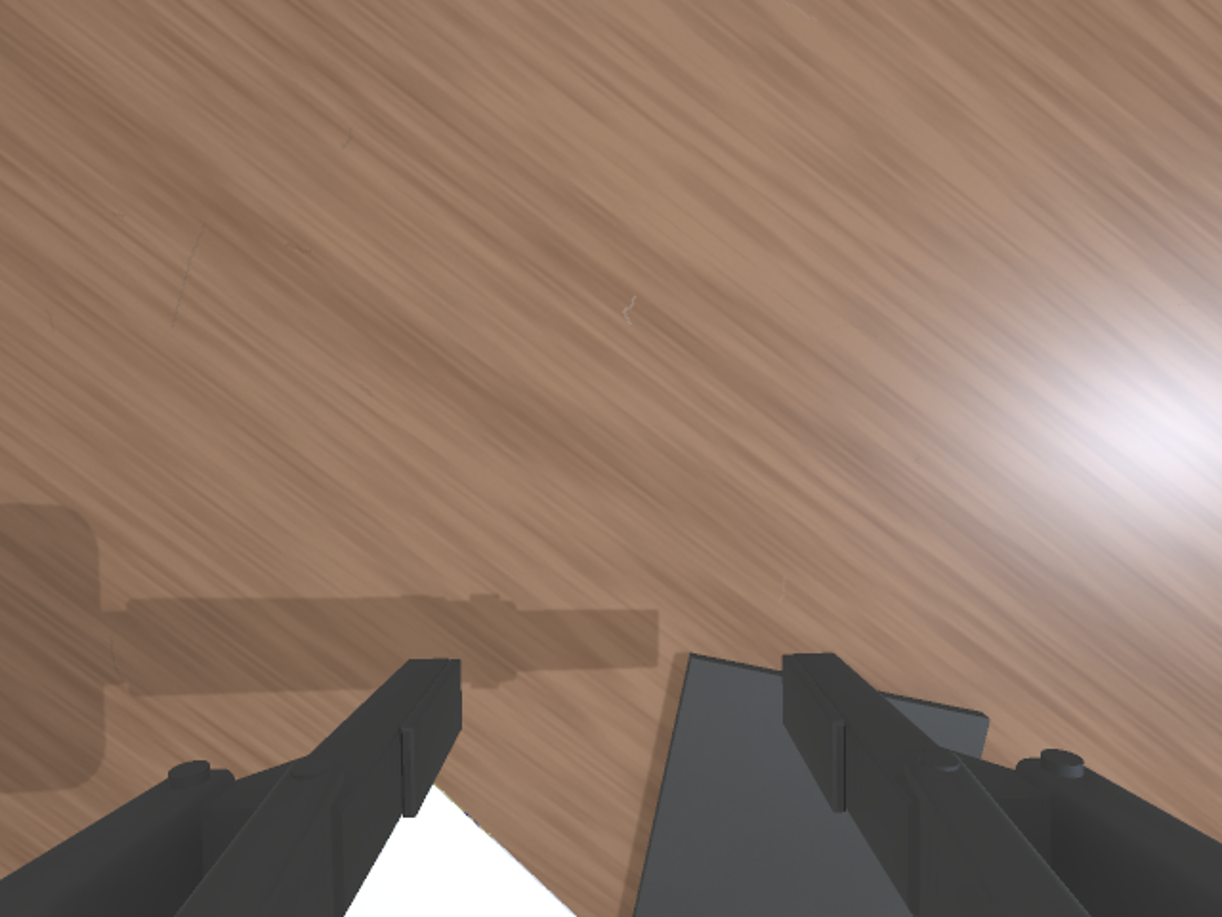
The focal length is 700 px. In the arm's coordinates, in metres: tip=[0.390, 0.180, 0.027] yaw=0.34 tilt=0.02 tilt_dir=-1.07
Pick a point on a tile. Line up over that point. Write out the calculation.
Tile: at (764, 809)
Spot straight below the gripper: (620, 635)
Gap right in the image: about 0.035 m
Gap up in the image: about -0.042 m
Image right, in the arm's axes = (cos(yaw), sin(yaw)) = (cos(0.34), sin(0.34)) = (0.943, 0.333)
Image up, in the arm's axes = (-sin(yaw), cos(yaw)) = (-0.333, 0.943)
Move = gap right * image right + gap up * image up = 0.035 * (0.943, 0.333) + (-0.042) * (-0.333, 0.943) = (0.047, -0.028) m
Goal = tip + move = (0.390, 0.180) + (0.047, -0.028) = (0.437, 0.152) m
Distance to move = sqrt(0.047^2 + (-0.028)^2) = 0.055 m
Already lined up (within 0.02 m)? 0.055 >= 0.02, so no
